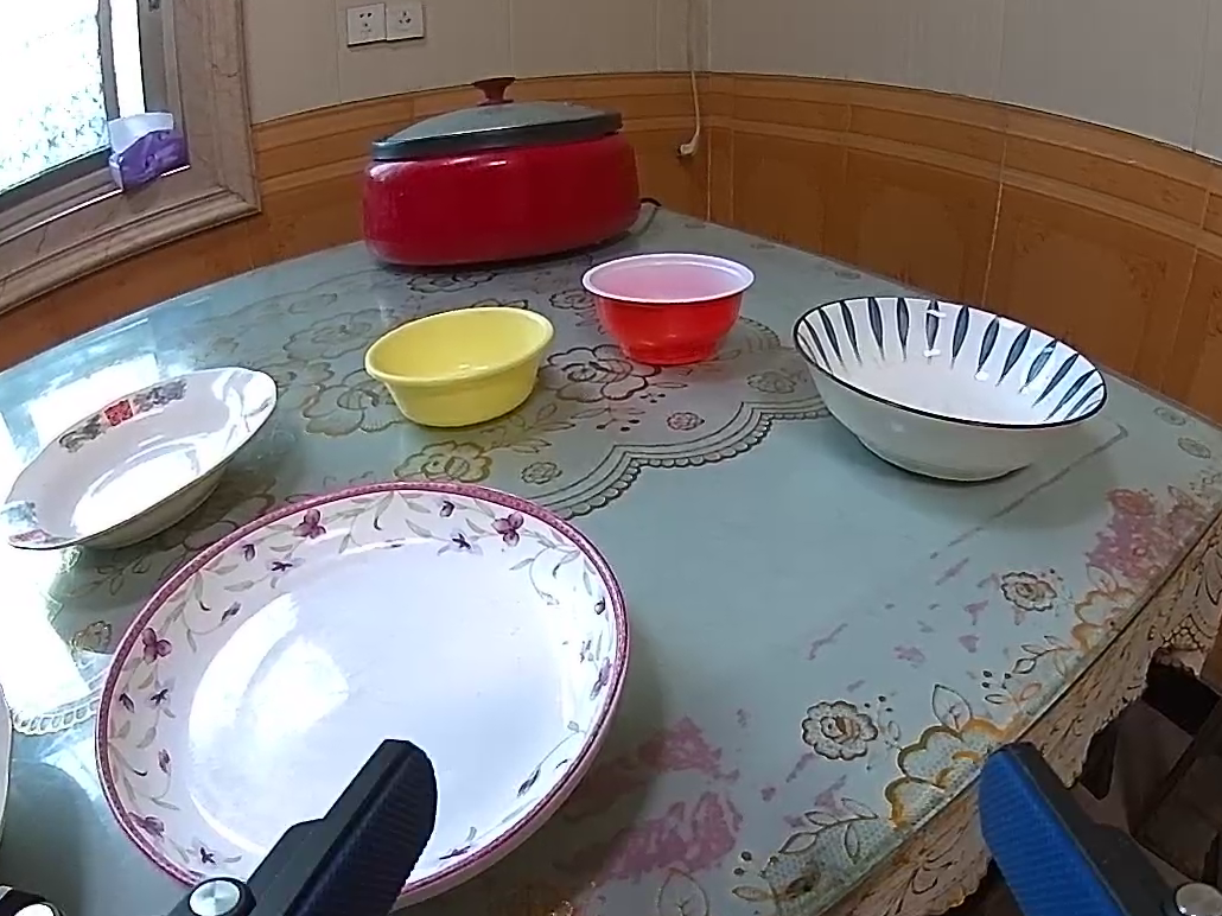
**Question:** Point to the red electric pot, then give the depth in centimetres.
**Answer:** x=503, y=191, 64.8 centimeters

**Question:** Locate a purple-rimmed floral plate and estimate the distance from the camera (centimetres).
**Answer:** x=367, y=672, 25.4 centimeters

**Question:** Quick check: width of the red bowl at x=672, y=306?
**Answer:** 9.6 centimeters

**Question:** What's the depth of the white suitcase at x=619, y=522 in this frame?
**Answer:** no white suitcase in view

